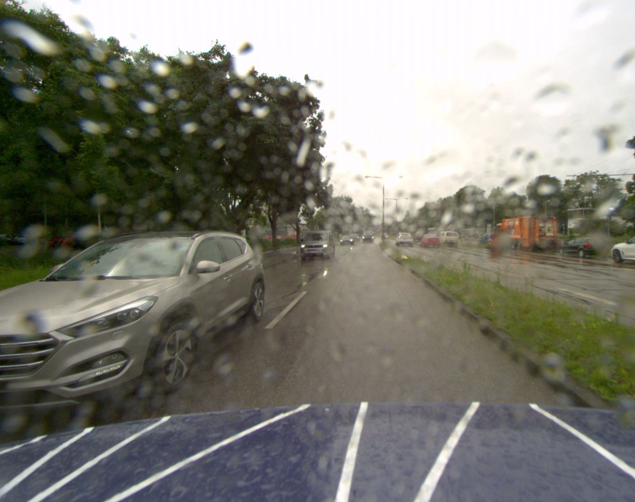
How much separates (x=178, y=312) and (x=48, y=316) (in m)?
1.02

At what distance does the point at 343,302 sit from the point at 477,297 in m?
3.13

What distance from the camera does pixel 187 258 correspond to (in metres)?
4.99

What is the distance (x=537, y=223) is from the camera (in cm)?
2671

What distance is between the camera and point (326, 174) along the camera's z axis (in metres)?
32.5

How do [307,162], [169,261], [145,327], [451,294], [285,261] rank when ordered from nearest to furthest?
[145,327]
[169,261]
[451,294]
[285,261]
[307,162]

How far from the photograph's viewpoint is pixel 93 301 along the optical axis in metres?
3.63

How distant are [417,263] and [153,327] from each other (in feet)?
40.7

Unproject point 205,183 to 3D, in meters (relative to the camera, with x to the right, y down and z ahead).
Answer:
(-6.45, -4.05, 20.76)

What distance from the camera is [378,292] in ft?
29.5

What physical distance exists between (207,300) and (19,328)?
5.27 feet

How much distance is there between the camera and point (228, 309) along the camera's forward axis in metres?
4.99

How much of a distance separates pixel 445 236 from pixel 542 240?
1351 centimetres

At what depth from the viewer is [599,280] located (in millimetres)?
10015

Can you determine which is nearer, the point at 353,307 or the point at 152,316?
the point at 152,316

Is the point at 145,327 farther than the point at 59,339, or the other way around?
the point at 145,327

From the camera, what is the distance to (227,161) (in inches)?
884

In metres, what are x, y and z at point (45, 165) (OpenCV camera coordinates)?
(-11.57, -3.73, 16.08)

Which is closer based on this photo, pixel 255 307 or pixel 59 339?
pixel 59 339

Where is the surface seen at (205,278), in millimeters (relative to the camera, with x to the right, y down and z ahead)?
(-1299, 322, 4221)

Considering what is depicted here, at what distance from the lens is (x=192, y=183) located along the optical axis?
18.7 m

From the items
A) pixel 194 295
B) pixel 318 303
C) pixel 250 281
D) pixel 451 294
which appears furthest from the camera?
pixel 318 303

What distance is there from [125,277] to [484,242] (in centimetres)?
3908
